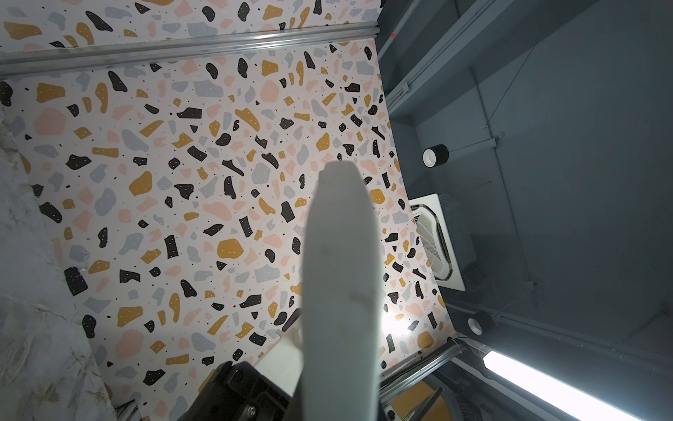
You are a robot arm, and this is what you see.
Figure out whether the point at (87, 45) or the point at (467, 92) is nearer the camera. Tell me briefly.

The point at (87, 45) is closest.

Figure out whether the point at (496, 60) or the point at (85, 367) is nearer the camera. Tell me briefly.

The point at (85, 367) is closest.

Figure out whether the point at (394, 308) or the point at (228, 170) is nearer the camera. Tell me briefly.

The point at (228, 170) is closest.

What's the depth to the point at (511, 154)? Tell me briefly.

91.1in.

